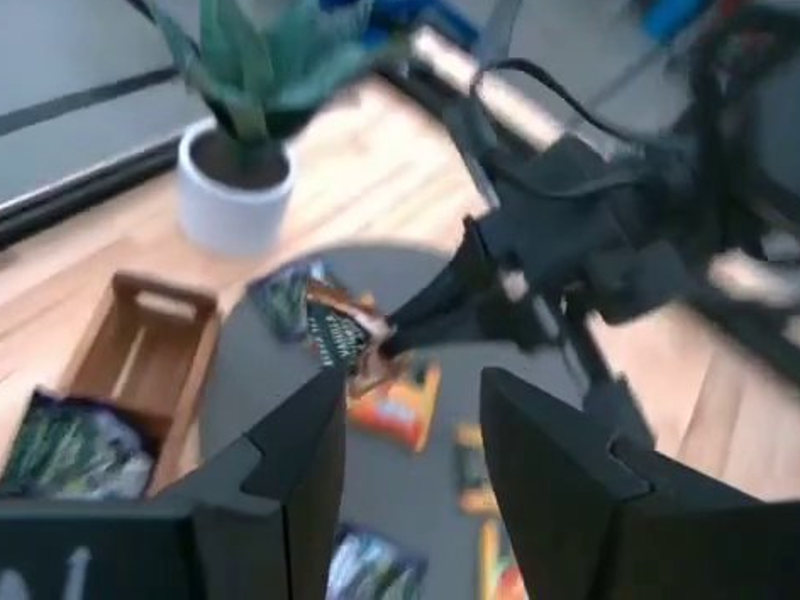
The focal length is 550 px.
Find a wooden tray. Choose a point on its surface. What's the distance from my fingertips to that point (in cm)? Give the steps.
Where the fingertips would meet: at (416, 396), depth ≈ 11.0 cm
Wooden tray: at (144, 351), depth ≈ 39.0 cm
Ahead = object depth - fingertip depth = 39.0 - 11.0 = 28.0 cm
Right of the fingertips ≈ -16.7 cm
Down from the fingertips ≈ 1.8 cm
Total distance = √(ahead² + right² + down²) = √(28.0² + (-16.7)² + 1.8²) = 32.7 cm
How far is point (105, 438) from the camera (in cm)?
31.6
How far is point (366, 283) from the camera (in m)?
0.503
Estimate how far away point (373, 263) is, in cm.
52.1
